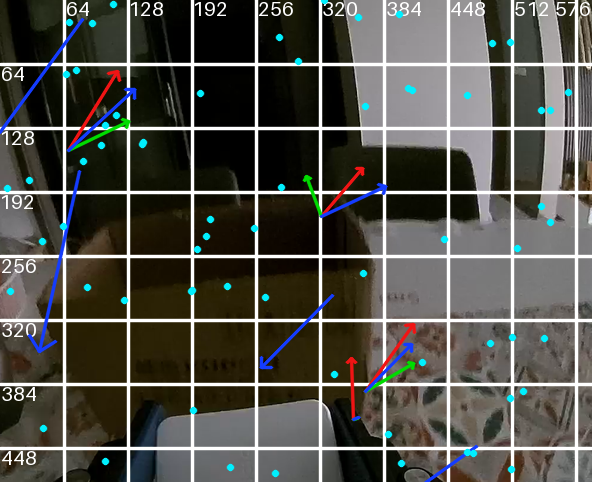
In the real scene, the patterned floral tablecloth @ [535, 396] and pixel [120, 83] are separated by 1713 millimetres, point to point.
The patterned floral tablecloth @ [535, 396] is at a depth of 271 millimetres.
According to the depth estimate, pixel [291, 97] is 1516 millimetres from the camera.
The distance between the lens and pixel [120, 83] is 1388 millimetres.
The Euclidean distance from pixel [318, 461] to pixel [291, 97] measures 1588 millimetres.
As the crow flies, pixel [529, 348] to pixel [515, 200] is 3243 millimetres.
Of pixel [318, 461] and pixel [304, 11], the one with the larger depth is pixel [304, 11].
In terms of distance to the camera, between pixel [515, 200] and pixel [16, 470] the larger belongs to pixel [515, 200].
